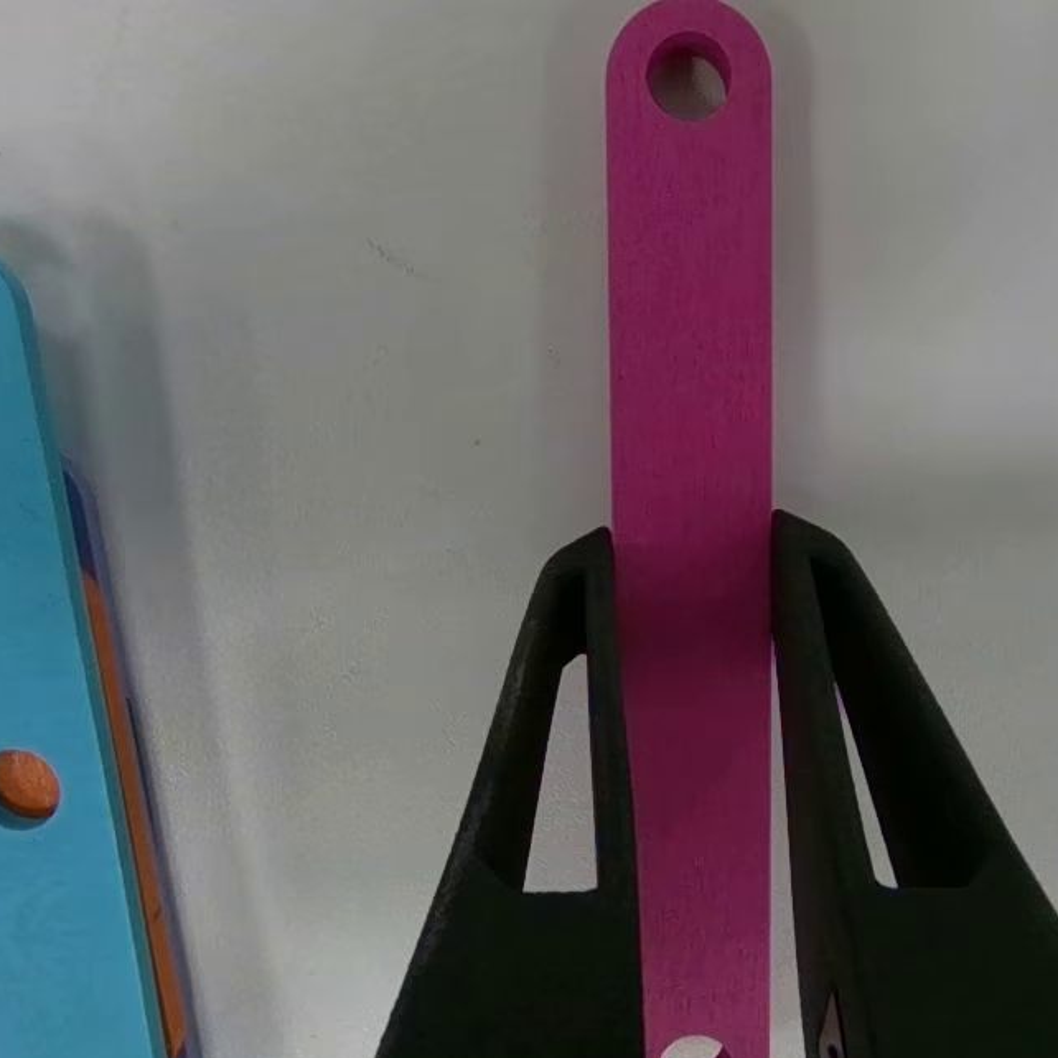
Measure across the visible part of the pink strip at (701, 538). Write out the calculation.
Physical size ≈ 1.8 cm
Edges: (613, 540), (768, 538)
Size in the image = √((768 - 613)² + (540 - 538)²) = 155 px
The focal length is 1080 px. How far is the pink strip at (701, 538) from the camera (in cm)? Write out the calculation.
Distance from the camera = focal length · physical size / size in the image = 1080 · 1.8 / 155 = 12.5 cm
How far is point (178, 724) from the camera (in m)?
0.13
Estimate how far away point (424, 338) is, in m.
0.12
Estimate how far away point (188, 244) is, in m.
0.12
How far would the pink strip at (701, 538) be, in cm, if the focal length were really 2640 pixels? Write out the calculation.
Distance from the camera = focal length · physical size / size in the image = 2640 · 1.8 / 155 = 30.7 cm
